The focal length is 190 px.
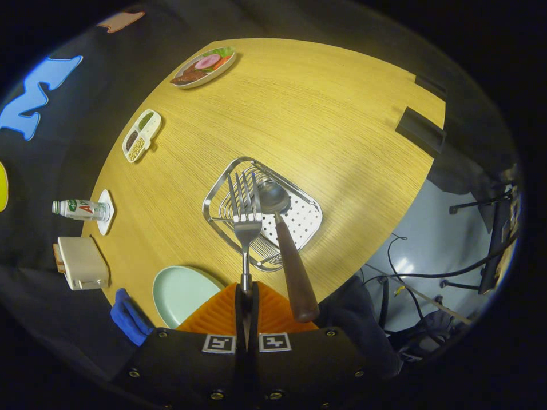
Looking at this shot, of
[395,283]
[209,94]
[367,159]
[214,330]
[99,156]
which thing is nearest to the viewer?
[214,330]

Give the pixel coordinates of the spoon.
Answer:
(285, 239)

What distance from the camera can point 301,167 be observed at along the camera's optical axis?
257mm

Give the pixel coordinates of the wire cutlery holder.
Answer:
[307, 219]

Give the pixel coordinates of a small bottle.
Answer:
(81, 209)

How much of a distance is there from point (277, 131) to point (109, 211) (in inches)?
20.19

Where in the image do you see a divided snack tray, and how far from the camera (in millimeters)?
(142,135), 390 millimeters

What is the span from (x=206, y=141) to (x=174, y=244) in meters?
0.232

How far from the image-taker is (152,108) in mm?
433

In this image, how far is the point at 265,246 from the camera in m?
0.246

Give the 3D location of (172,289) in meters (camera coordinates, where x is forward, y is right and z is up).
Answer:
(0.275, -0.181, -0.178)

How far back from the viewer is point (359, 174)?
22.8cm

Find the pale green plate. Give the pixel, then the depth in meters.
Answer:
[178,290], 0.272 meters

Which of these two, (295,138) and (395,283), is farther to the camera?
(395,283)

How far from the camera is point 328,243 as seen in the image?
8.79 inches

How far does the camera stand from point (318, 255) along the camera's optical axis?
0.224 m

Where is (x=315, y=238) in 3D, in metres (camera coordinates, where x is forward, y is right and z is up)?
(0.230, 0.054, -0.048)

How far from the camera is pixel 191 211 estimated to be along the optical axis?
0.992ft

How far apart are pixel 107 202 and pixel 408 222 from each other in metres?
1.309

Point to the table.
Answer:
(336,113)

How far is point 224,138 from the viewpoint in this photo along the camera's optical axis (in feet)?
1.023

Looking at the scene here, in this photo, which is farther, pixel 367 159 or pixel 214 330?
pixel 367 159

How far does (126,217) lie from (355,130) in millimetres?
537
